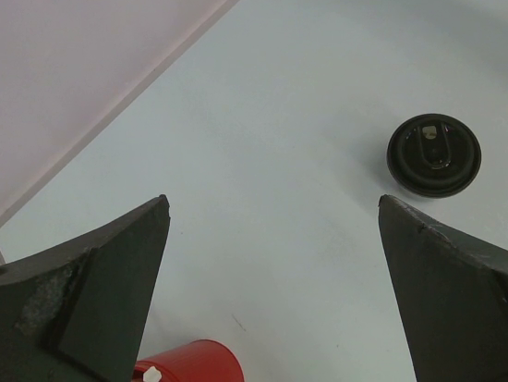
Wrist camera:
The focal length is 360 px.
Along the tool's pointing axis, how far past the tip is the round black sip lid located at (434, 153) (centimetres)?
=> About 15 centimetres, forward only.
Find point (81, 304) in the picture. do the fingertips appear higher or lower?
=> The fingertips are higher in the picture.
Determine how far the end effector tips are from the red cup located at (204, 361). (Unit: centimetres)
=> My estimate: 32 centimetres.
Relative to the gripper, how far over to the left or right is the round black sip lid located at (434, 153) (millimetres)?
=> Probably 161 millimetres right.
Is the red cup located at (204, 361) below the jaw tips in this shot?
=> Yes.
